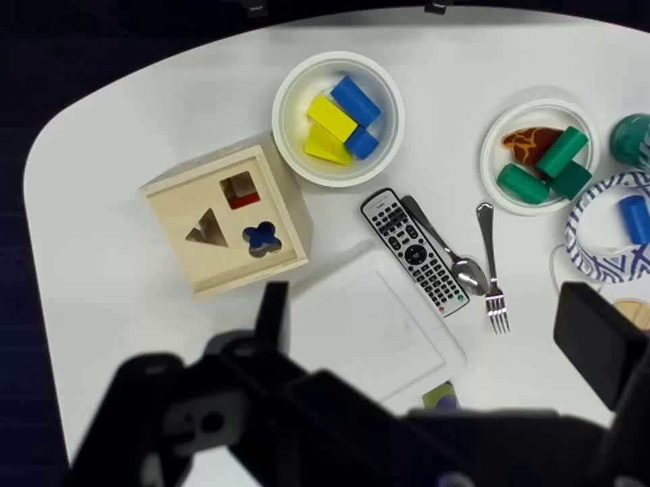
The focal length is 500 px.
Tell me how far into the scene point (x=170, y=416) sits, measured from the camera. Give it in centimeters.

9.8 centimeters

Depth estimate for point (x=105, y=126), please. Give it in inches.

25.1 inches

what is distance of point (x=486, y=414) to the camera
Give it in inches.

3.8 inches

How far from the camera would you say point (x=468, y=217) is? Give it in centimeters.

68.0 centimeters

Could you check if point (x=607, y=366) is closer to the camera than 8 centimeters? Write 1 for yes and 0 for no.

0

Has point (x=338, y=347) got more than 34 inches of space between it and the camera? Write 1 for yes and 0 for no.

0

